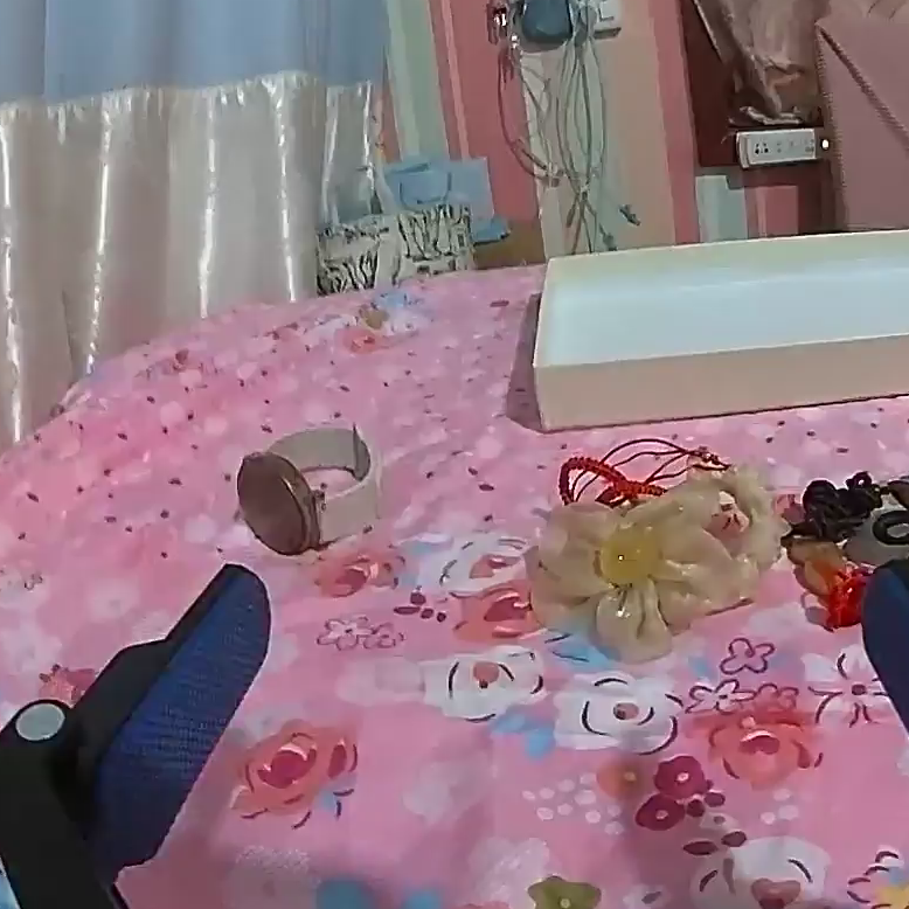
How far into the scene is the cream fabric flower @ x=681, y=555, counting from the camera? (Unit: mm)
about 214 mm
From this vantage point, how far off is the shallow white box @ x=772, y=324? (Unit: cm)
about 46.4 cm
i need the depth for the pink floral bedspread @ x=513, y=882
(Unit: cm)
about 12.9 cm
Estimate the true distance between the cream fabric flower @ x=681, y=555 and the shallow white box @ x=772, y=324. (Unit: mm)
about 284 mm
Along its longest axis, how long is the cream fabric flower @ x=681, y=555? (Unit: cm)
about 8.4 cm
